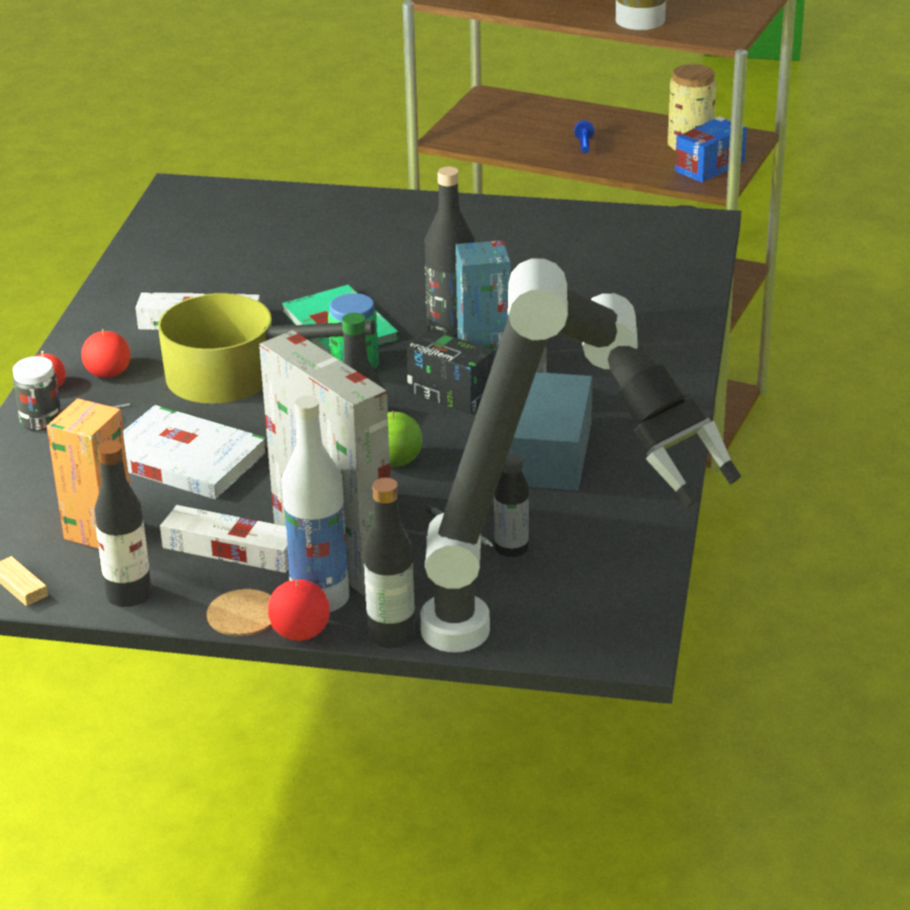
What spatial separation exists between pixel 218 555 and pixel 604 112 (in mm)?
1647

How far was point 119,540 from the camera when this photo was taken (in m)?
2.664

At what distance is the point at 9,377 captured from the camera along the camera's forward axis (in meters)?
4.440

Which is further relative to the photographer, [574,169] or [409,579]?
[574,169]

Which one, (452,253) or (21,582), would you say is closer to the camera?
(21,582)

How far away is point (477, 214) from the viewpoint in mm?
3631

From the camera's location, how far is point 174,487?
2.952 meters

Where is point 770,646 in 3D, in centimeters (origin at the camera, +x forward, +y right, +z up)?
(364.1, 55.1, -33.4)

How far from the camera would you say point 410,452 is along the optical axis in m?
2.950

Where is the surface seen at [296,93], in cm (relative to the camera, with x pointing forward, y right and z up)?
(563.5, -42.9, 97.7)

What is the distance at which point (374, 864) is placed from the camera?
3221 millimetres

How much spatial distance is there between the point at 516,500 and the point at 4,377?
1999mm

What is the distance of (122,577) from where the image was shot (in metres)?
2.697

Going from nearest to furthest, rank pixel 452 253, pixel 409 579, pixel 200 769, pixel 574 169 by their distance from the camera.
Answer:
pixel 409 579 → pixel 452 253 → pixel 200 769 → pixel 574 169

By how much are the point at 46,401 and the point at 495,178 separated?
2321mm

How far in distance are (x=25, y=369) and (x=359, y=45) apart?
306.5 centimetres

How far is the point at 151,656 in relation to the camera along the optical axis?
3651mm

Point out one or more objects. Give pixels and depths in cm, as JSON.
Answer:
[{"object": "bottle", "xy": [120, 532], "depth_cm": 265.8}]
